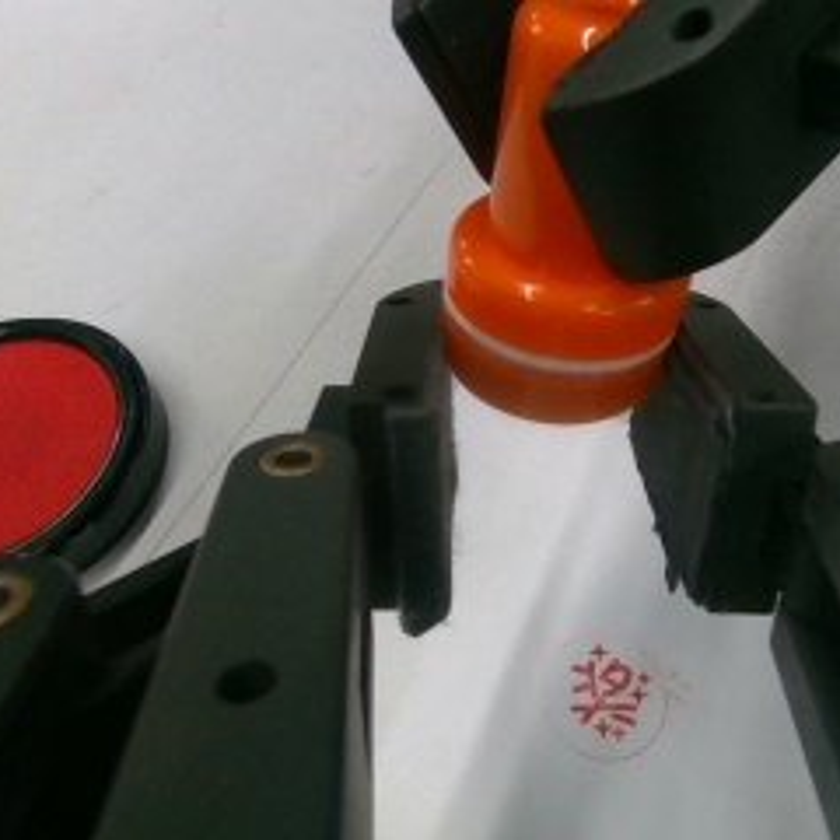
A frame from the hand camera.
### Does reaching the orange cap located at (x=558, y=330) with the camera take a longer move than reaching the red stamp located at (x=603, y=680)?
no

### Suppose a radar at the camera lens pinged once. Would the echo off the orange cap located at (x=558, y=330) arrive before the echo off the red stamp located at (x=603, y=680)?
yes

### Moving the red stamp located at (x=603, y=680) which way, left or right, would make it more off-centre in the picture?
right

### With image rows numbered from the top starting at zero, is the row number of the orange cap located at (x=558, y=330) larger than that of the red stamp located at (x=603, y=680)?
no

### Would taping a card over the right half of the image leave the red stamp located at (x=603, y=680) mostly uncovered?
no

### Rejecting the object shown higher in the frame, which of the orange cap located at (x=558, y=330) or the red stamp located at (x=603, y=680) would be chosen?
the red stamp

